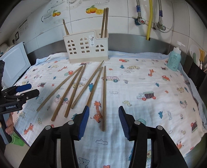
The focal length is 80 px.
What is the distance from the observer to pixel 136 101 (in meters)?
0.182

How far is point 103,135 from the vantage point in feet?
0.430

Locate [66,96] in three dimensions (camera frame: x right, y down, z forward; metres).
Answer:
(-0.103, 0.024, 0.205)

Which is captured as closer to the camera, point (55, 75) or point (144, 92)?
point (144, 92)

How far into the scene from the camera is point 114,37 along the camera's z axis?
1.219 feet

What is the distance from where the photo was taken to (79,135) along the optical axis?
6.5cm

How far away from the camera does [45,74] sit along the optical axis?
305 mm

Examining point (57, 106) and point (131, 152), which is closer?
point (131, 152)

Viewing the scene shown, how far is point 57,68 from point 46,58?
9.68 inches

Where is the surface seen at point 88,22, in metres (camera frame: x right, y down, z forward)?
(-0.085, -0.371, 0.331)

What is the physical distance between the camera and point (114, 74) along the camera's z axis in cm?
26.7

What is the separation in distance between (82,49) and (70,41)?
66 mm

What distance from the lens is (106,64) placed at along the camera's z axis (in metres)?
0.319

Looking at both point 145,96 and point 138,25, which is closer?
point 145,96

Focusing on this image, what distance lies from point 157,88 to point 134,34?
332 millimetres

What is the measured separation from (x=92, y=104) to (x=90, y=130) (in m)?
0.063

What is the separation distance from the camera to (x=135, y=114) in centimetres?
15.8
